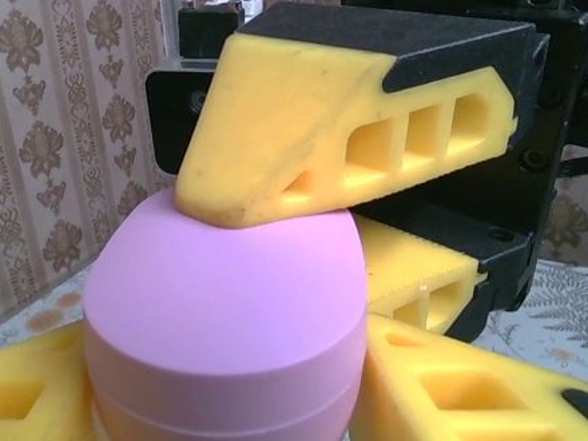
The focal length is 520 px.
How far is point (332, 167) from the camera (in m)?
0.08
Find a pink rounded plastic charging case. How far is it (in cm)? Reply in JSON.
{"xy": [226, 334], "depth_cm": 6.1}
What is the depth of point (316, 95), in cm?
8.2
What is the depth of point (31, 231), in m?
0.65
